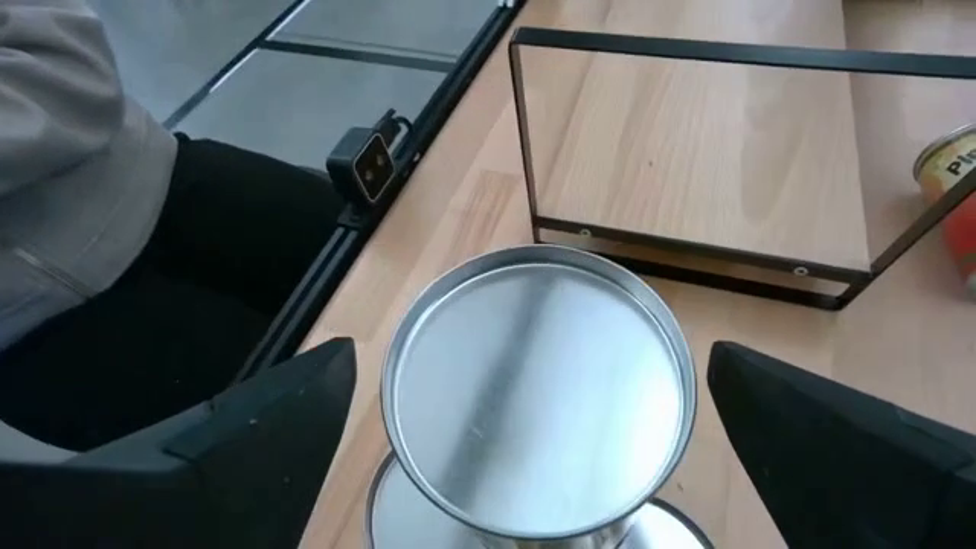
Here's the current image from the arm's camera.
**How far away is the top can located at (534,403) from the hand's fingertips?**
Roughly 1.1 cm.

